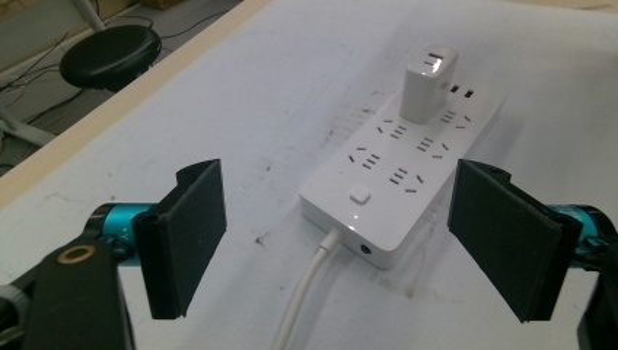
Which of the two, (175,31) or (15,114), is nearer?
(15,114)

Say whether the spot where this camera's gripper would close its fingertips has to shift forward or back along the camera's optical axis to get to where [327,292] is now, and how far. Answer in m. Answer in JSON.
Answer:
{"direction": "forward", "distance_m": 0.110}

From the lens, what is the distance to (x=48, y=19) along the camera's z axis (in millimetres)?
1407

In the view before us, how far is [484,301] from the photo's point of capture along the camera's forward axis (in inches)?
8.27

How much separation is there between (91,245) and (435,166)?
234 millimetres

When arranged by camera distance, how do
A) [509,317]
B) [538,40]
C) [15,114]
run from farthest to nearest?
1. [15,114]
2. [538,40]
3. [509,317]

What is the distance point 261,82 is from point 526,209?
0.360 m

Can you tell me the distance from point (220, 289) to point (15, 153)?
5.370 ft

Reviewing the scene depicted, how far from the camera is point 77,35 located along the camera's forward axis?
1930 millimetres

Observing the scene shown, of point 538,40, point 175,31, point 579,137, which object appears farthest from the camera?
point 175,31

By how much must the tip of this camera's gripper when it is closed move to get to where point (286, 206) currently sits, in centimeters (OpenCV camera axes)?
(-2.9, 1.9, 16.0)

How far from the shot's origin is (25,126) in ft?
4.449

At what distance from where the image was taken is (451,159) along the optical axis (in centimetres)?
25.2

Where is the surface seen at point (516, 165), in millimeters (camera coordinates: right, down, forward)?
(184, -9, 278)

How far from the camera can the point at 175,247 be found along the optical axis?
73 millimetres

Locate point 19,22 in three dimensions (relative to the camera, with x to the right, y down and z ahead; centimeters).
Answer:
(-122.2, -64.4, 133.1)

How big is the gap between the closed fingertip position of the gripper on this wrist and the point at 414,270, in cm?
14.5

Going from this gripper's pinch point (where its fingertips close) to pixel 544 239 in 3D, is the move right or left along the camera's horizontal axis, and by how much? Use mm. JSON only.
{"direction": "right", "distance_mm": 42}

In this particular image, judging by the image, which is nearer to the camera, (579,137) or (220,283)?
(220,283)

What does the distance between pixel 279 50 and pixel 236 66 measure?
2.50 inches

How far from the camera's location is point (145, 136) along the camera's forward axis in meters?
0.350

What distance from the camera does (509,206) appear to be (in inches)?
3.14

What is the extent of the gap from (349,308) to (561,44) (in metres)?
0.419

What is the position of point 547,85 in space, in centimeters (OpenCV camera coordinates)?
(26.0, -9.8, 34.3)

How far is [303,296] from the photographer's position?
8.47 inches

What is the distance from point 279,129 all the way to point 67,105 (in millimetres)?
1745
